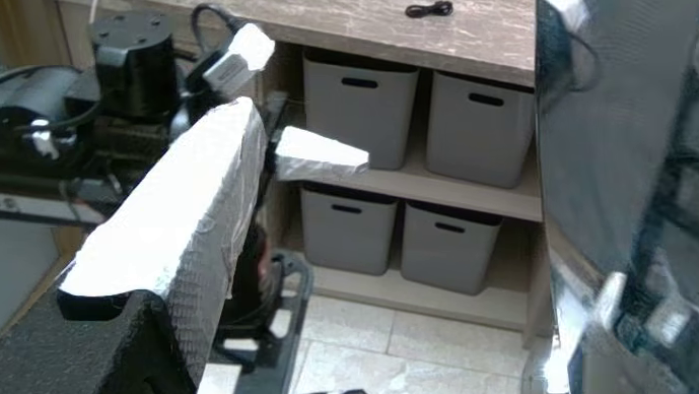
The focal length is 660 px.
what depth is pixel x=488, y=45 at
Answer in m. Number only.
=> 1.25
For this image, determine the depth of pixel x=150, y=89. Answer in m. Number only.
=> 0.52
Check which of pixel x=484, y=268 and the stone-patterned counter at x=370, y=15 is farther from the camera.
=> pixel x=484, y=268
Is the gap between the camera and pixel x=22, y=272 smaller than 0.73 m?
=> Nope.
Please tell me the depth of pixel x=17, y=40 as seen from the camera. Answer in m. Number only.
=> 1.34
